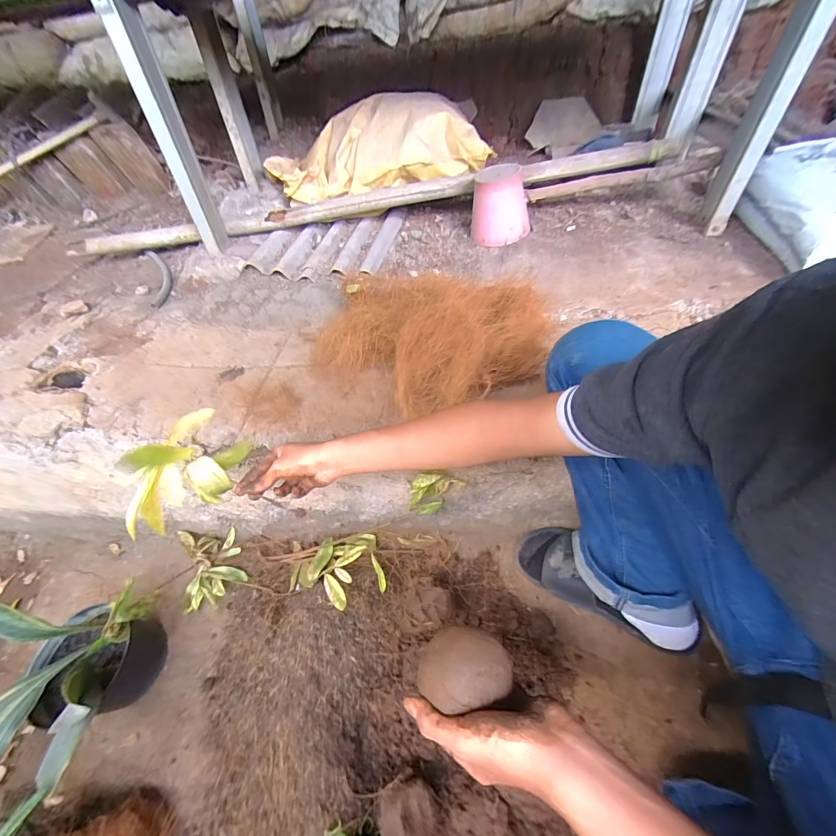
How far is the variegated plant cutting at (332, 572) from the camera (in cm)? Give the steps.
Endpoints: (290, 577), (386, 577)
Real span ≈ 15.6 cm
Span in pixels = 386 - 290 = 96 px
Focal length ≈ 360 px
Distance = focal length · real span / span in pixels = 360 · 15.6 / 96 = 58.5 cm
